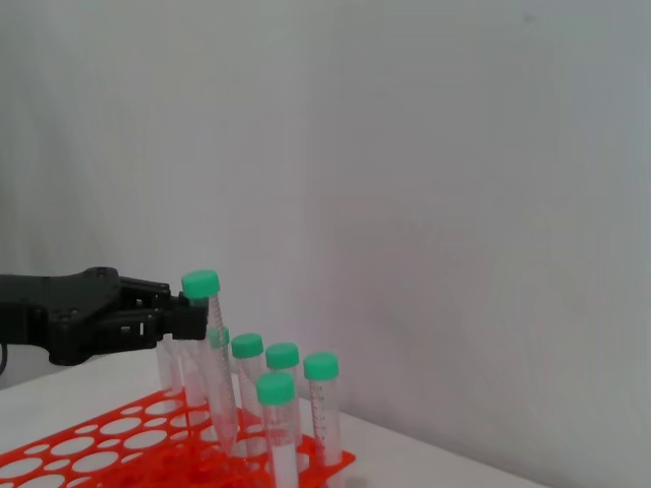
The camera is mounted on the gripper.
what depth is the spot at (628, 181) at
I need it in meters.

Approximately 0.366m.

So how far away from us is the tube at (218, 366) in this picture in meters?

Approximately 0.434m.

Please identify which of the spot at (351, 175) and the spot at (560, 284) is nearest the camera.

The spot at (560, 284).

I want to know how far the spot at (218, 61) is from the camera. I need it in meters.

Approximately 0.588m.

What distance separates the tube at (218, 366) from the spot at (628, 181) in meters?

Approximately 0.291m.

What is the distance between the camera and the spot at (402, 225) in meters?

Approximately 0.480m.

